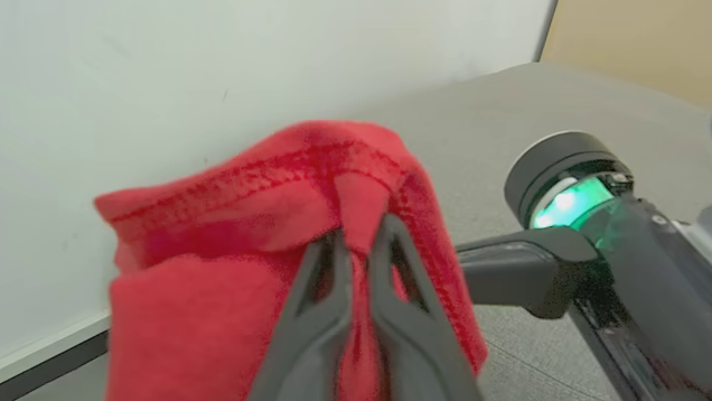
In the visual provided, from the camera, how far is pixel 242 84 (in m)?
0.797

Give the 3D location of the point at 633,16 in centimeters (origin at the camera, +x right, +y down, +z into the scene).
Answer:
(81.2, -54.1, 159.2)

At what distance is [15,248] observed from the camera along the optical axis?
61.0 centimetres

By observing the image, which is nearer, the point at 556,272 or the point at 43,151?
the point at 556,272

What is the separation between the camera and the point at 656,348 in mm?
145

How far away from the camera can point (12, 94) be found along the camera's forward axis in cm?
54.4

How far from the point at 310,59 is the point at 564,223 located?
0.772 m

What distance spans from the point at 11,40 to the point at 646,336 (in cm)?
59.4

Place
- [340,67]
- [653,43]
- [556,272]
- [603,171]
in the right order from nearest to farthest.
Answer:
[556,272], [603,171], [340,67], [653,43]

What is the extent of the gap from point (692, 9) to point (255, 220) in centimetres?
176.2

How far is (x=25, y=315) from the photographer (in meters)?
0.653

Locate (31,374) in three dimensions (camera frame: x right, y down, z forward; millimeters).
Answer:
(-418, 225, 692)

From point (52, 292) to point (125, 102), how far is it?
0.845 feet

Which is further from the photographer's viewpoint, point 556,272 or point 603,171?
point 603,171

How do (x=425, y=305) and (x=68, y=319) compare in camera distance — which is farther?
(x=68, y=319)

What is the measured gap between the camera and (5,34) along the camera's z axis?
1.691 ft

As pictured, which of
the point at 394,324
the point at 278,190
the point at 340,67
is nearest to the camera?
the point at 394,324

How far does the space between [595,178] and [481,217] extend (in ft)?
1.277

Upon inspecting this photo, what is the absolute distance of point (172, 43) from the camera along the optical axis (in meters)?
0.674

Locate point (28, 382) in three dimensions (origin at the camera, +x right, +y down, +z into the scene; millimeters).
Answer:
(-421, 235, 690)

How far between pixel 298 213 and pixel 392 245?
0.057ft

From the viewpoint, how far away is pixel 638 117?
113.6 centimetres

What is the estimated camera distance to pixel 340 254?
90 millimetres
